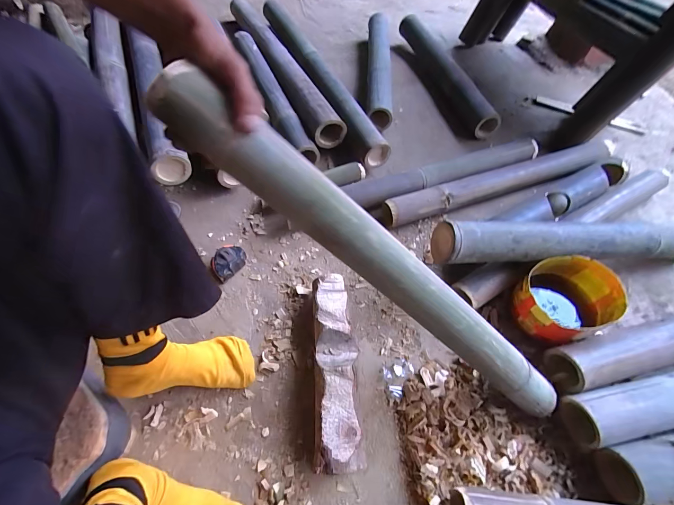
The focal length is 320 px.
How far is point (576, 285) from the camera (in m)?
0.533
